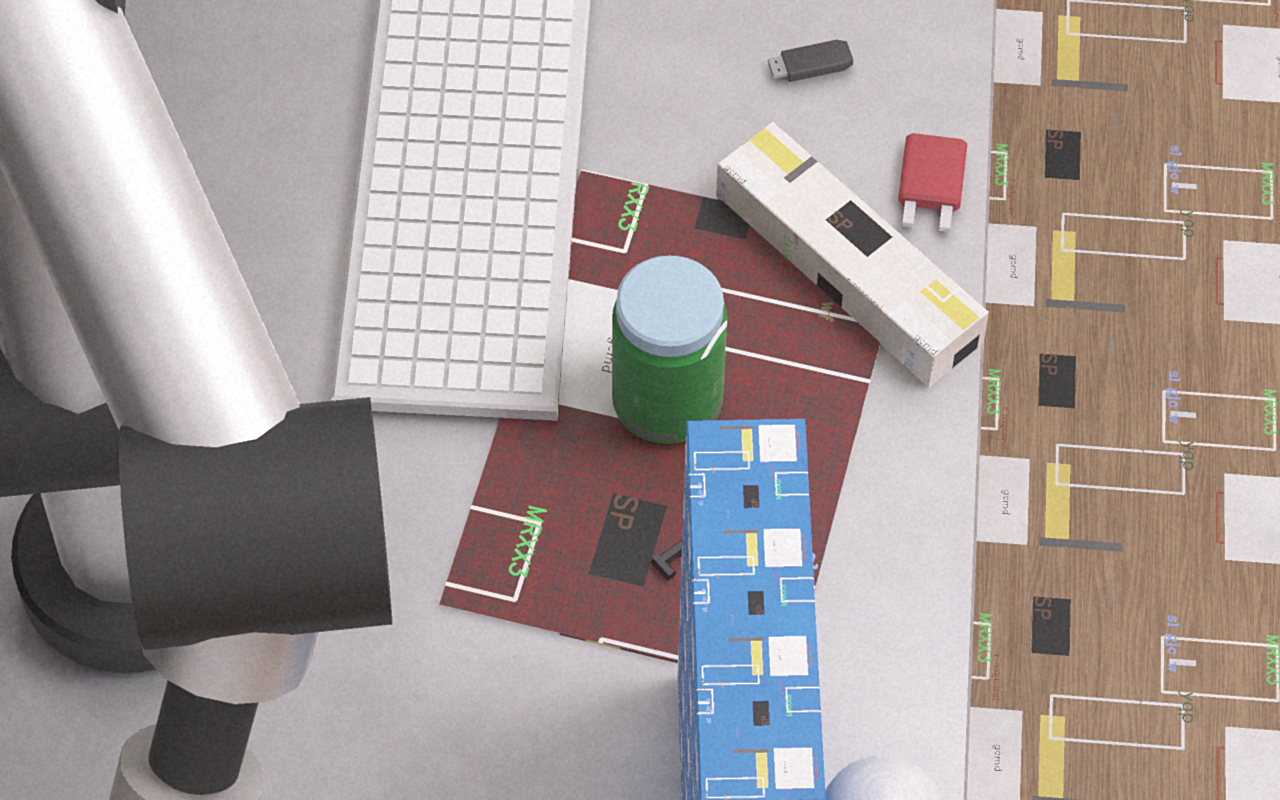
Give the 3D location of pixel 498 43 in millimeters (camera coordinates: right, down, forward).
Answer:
(-86, -217, 2111)

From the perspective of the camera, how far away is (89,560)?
1.855 m

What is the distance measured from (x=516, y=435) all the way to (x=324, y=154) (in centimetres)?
23.0

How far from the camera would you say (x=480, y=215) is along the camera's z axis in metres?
2.043

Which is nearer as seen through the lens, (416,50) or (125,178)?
(125,178)

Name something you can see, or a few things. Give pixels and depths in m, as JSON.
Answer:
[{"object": "plug", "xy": [811, 60], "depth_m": 2.115}, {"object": "jar", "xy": [668, 348], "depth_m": 1.893}]

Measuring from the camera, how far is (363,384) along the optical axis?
1986 millimetres

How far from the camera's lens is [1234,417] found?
9.664 feet

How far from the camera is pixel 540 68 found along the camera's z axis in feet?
6.894

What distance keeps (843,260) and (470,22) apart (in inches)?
11.33

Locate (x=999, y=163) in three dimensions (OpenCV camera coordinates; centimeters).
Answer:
(32.0, -21.0, 307.7)

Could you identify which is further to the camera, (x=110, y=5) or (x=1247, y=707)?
(x=1247, y=707)

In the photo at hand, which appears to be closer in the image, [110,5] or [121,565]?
[110,5]

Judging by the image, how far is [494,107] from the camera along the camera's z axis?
6.833 ft

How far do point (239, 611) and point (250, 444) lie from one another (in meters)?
0.071

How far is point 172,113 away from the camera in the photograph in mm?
2103

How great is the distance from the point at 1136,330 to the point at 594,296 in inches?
41.63

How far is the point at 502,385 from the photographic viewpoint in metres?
1.984
